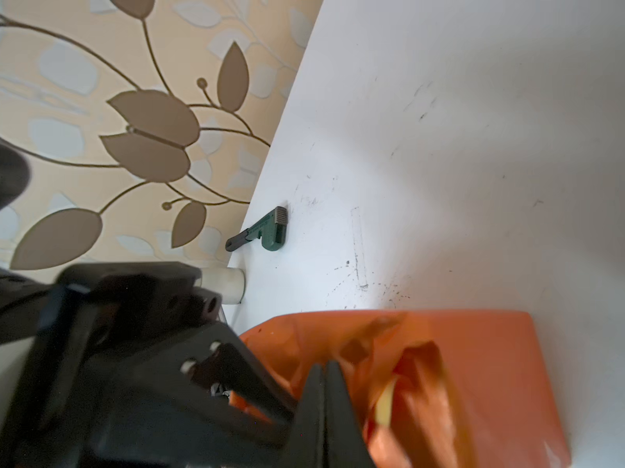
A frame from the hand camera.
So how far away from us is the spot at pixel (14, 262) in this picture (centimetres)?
Estimated at 47 centimetres.
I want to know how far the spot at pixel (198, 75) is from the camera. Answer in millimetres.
About 477 millimetres from the camera.
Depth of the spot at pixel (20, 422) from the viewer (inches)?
I'd say 3 inches.
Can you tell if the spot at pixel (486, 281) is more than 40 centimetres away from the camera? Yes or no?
no
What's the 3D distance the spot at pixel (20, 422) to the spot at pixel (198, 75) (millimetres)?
approx 521 millimetres
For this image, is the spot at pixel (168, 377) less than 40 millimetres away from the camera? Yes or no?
no
